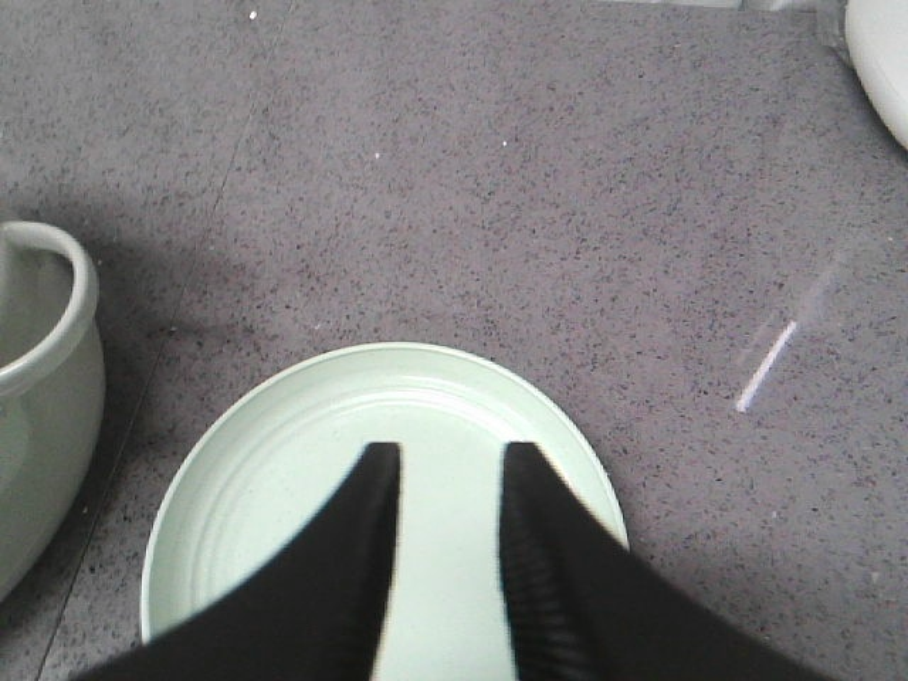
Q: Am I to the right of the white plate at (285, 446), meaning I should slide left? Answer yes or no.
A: Yes
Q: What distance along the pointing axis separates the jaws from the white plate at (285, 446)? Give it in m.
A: 0.185
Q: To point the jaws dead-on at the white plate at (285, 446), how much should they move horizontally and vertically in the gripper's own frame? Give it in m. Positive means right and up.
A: [-0.076, -0.104]
